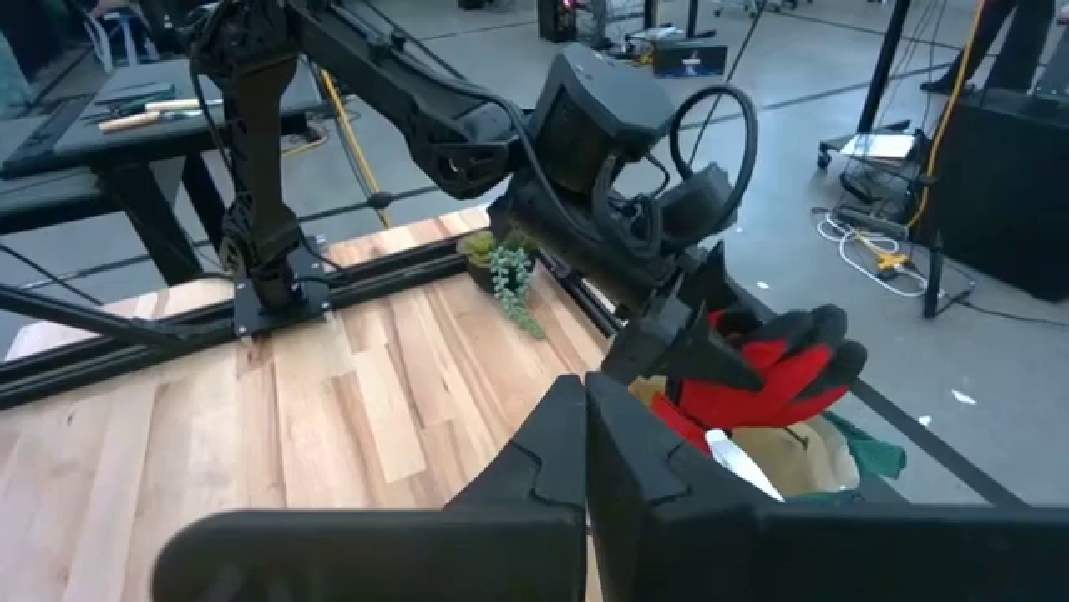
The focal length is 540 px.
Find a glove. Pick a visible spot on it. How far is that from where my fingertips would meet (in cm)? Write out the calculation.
Where the fingertips would meet: at (581, 396), depth ≈ 10.9 cm
Glove: at (807, 362), depth ≈ 33.6 cm
Ahead = object depth - fingertip depth = 33.6 - 10.9 = 22.7 cm
Right of the fingertips ≈ 16.3 cm
Down from the fingertips ≈ 1.8 cm
Total distance = √(ahead² + right² + down²) = √(22.7² + 16.3² + 1.8²) = 28.0 cm
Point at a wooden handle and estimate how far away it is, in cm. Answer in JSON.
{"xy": [139, 119], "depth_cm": 97.9}
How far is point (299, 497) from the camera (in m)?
0.522
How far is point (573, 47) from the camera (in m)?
0.324
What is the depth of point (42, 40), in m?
4.561
